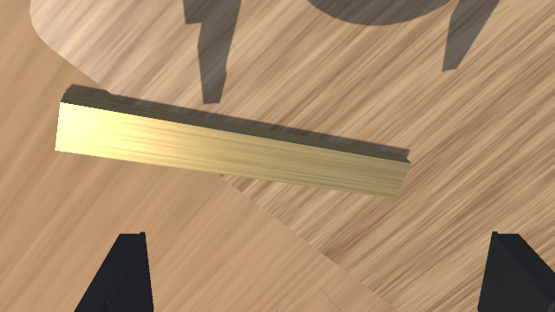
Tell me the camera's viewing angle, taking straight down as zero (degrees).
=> 33°
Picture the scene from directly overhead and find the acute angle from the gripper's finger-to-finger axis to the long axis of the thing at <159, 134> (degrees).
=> 18°
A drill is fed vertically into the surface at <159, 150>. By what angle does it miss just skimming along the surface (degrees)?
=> 90°
